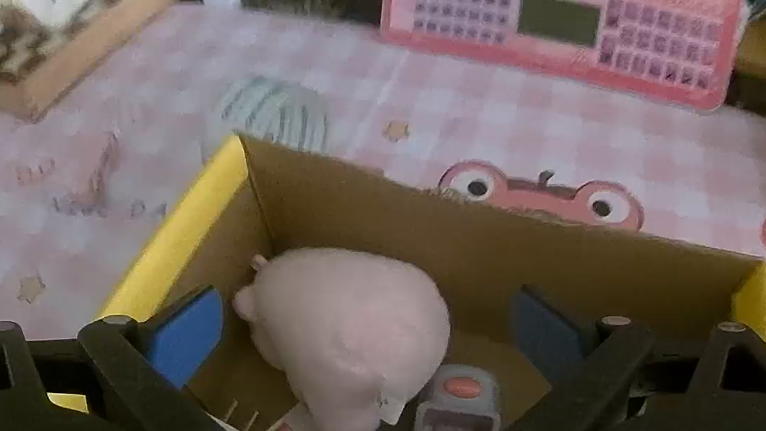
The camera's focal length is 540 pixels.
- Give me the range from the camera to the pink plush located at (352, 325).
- It's roughly 8 in from the lens.
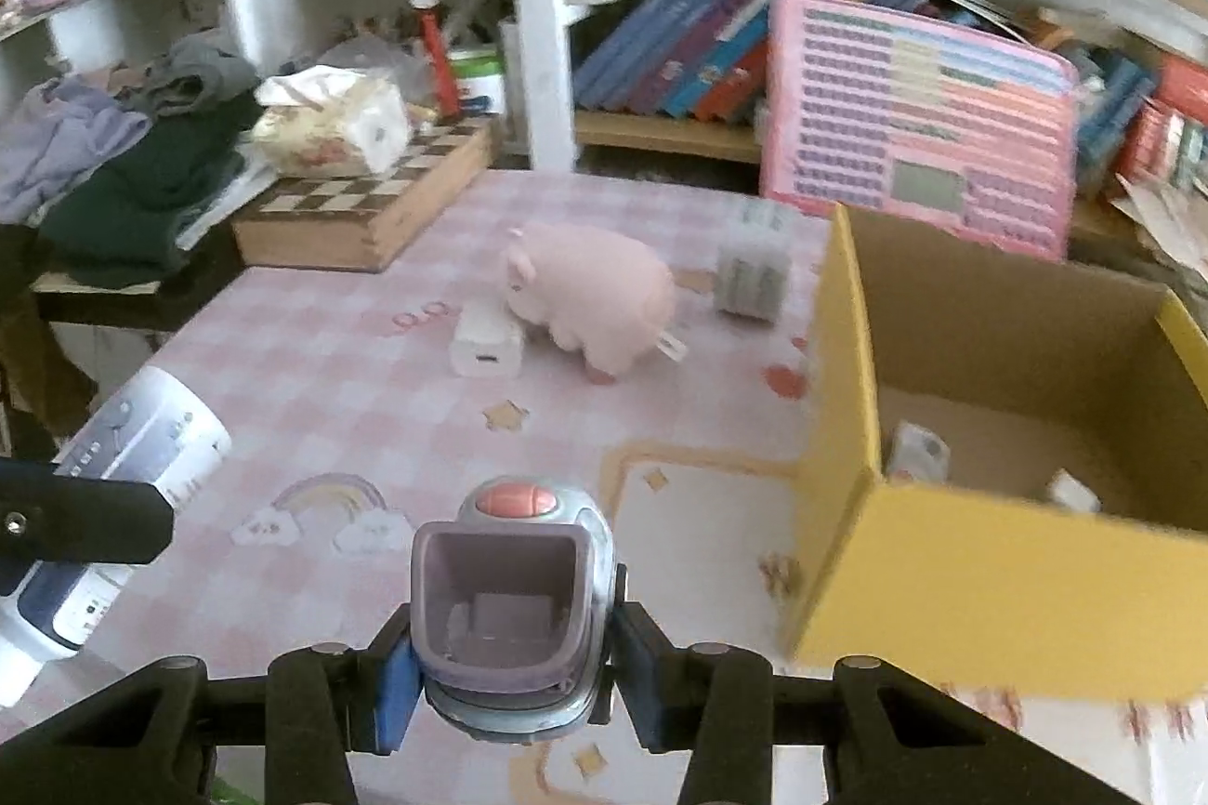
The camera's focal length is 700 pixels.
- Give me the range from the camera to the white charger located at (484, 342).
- It's roughly 16 in from the lens.
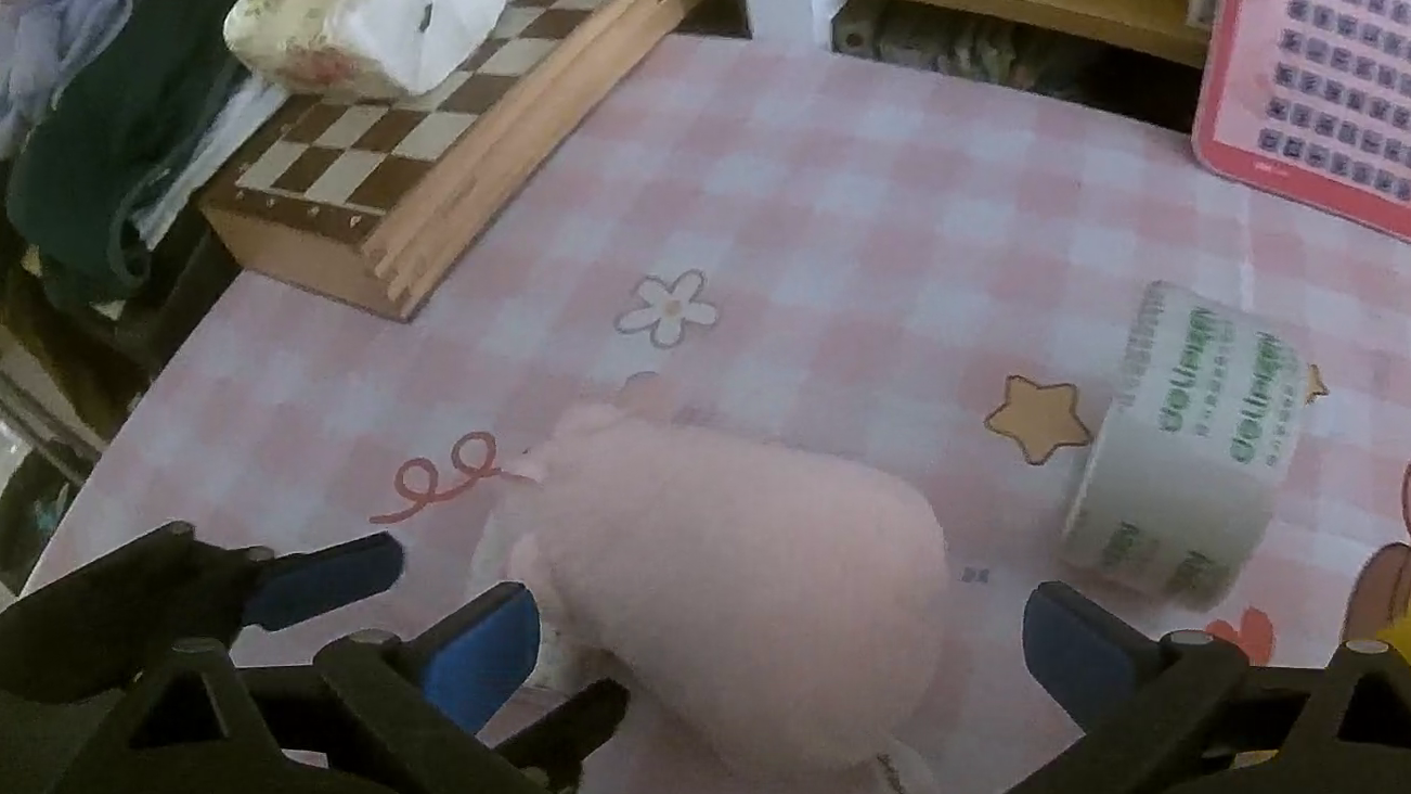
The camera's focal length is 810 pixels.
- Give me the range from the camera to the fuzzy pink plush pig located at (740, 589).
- It's roughly 6 in from the lens.
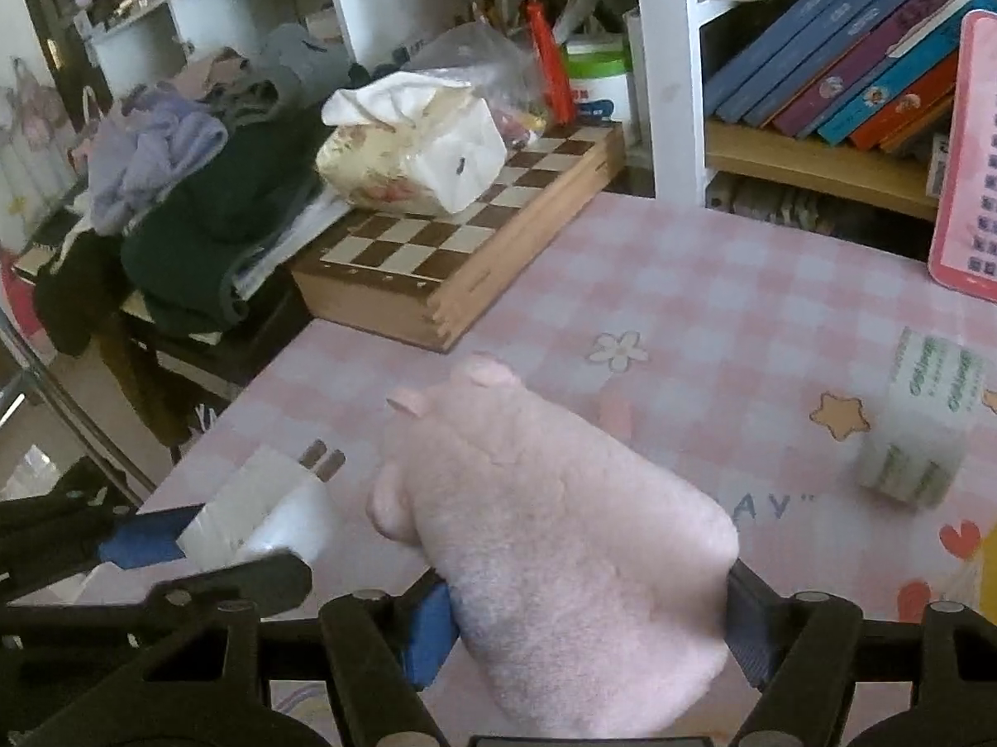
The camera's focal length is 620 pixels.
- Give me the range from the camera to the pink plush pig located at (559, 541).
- It's roughly 4 in from the lens.
